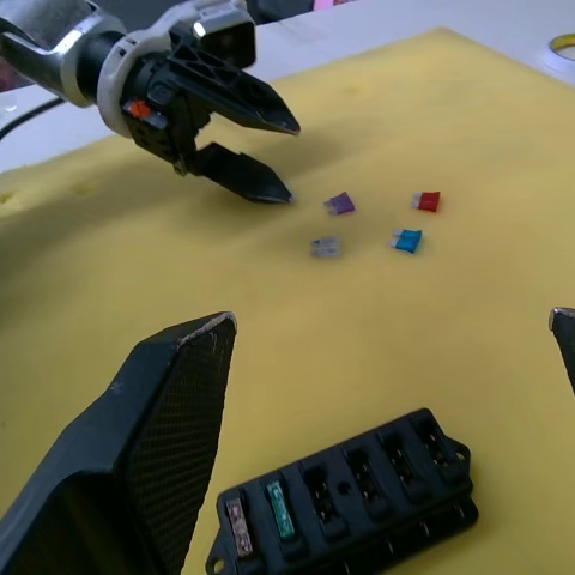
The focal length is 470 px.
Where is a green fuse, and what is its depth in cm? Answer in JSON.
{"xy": [279, 508], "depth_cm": 16.3}
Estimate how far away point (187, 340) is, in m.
0.08
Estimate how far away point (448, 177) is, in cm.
32.1
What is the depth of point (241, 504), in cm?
16.3
